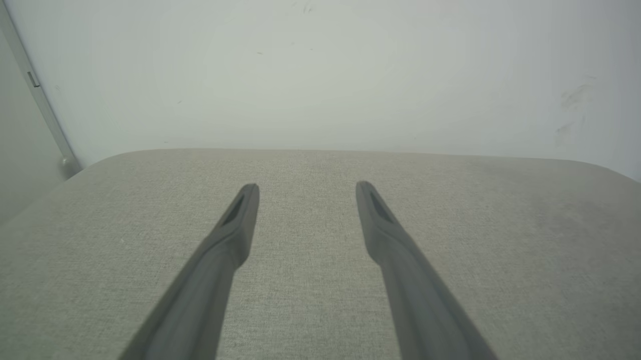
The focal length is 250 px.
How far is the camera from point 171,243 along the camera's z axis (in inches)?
10.31

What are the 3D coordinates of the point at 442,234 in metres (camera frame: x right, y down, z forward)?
(0.145, 0.076, 0.288)

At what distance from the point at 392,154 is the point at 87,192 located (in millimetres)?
504

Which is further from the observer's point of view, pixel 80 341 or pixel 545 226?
pixel 545 226

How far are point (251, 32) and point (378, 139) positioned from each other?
41.3cm

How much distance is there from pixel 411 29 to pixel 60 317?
71.9 centimetres

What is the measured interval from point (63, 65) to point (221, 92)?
0.39m

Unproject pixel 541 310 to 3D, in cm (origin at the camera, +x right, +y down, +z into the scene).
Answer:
(20.4, 12.9, 21.4)

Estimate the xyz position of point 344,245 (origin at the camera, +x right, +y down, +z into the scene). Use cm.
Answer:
(2.7, 8.2, 26.8)

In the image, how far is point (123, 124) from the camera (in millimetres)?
654

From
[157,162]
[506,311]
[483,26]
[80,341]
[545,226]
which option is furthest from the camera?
[483,26]

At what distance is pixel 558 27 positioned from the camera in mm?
566

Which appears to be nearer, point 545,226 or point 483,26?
point 545,226

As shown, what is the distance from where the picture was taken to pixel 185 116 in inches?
25.36

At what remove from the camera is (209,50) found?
1.858 ft

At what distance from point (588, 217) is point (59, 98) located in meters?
1.13

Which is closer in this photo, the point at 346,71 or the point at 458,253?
the point at 458,253

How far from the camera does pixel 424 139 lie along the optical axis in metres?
0.69

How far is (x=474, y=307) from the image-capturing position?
21.5cm

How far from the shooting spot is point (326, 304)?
0.21m

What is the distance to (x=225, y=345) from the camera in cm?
18.3

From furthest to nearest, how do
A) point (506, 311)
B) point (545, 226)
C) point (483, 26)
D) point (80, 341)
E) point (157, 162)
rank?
point (483, 26), point (157, 162), point (545, 226), point (506, 311), point (80, 341)

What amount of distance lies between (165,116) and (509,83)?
908mm
